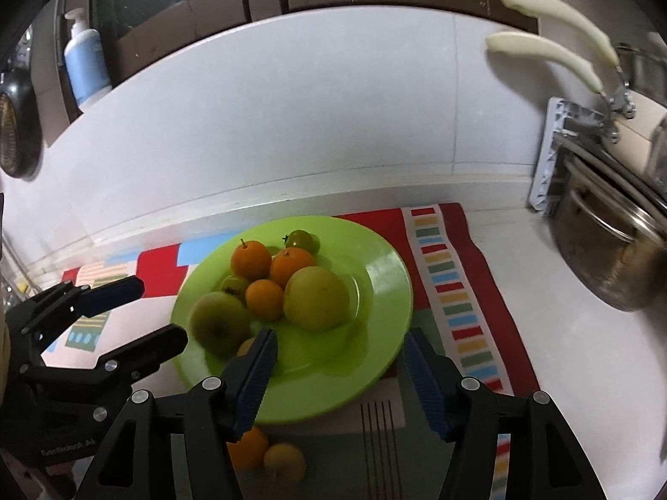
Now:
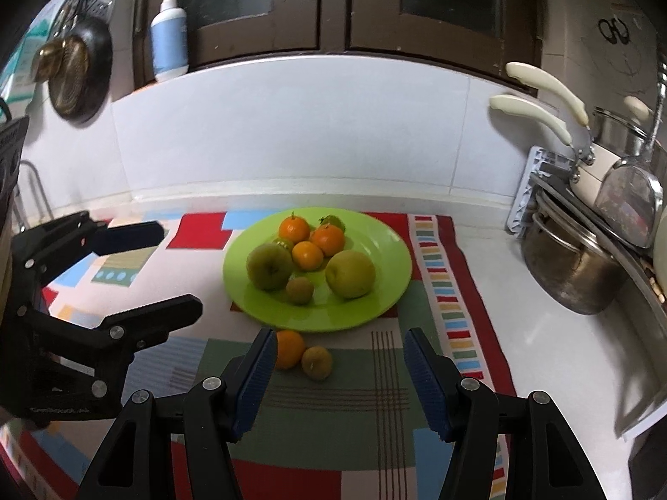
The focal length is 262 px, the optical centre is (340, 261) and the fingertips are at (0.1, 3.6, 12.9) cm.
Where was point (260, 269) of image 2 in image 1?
[206, 335]
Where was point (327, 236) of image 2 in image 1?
[290, 264]
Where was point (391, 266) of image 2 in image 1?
[385, 297]
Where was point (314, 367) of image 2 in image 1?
[278, 477]
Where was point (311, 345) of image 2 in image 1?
[277, 441]
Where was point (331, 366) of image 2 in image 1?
[303, 472]
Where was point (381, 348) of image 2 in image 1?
[375, 429]
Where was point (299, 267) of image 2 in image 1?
[257, 316]
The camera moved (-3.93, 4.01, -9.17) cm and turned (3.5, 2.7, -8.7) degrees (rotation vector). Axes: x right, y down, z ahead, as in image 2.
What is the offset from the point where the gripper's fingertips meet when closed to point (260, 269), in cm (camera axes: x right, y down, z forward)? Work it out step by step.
Same point in image 1: (206, 335)
Lens distortion: too large to triangulate
Estimated depth ≈ 25.4 cm
Right of the camera ≈ -8.0 cm
Down from the camera ≈ 0.7 cm
From the fingertips = (right, down, depth) - fingertips = (-8.0, 0.7, 25.4) - (0.1, 3.6, 12.9) = (-8.1, -2.9, 12.5) cm
Between the fingers? no
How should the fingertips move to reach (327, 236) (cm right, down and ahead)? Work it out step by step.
Same point in image 1: (290, 264)
Lens distortion: small
With the camera's turn undone = (290, 264) rotated by (-3.5, -2.7, 8.7) degrees = (276, 271)
Parallax in x = 276 - 327 = -51 px
Pixels from centre = 276 - 340 = -64 px
Depth = (focal length · move right - pixels from centre · move ahead) / parallax = (262 · (-3.93) - (-64) · (-9.17)) / (-51) = (-1029.66 - 586.88) / (-51) = -1616.54 / (-51) = 31.7 cm
Right of the camera = (x - centre x) · depth / focal length = (327 - 340) · 31.7 / 262 = -1.6 cm
Down from the camera = (y - centre y) · depth / focal length = (236 - 261) · 31.7 / 262 = -3.0 cm
From the fingertips = (right, down, depth) - fingertips = (-1.6, -3.0, 31.7) - (0.1, 3.6, 12.9) = (-1.7, -6.6, 18.8) cm
Between the fingers? no
